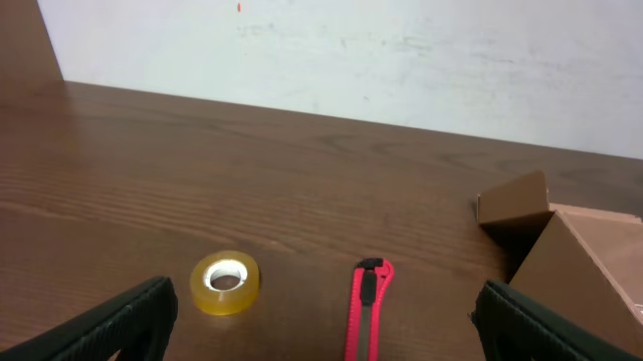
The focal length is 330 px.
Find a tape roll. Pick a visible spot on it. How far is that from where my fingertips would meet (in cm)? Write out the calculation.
Where the fingertips would meet: at (320, 296), depth: about 9.5 cm
Tape roll: at (219, 302), depth: about 25.8 cm
Forward = object depth - fingertip depth = 25.8 - 9.5 = 16.3 cm
Right of the fingertips: about -8.2 cm
Down from the fingertips: about 6.3 cm
Straight-line distance = sqrt(forward^2 + right^2 + down^2) = sqrt(16.3^2 + (-8.2)^2 + 6.3^2) = 19.3 cm
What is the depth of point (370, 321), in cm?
26.9
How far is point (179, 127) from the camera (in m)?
0.527
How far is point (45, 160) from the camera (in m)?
0.417
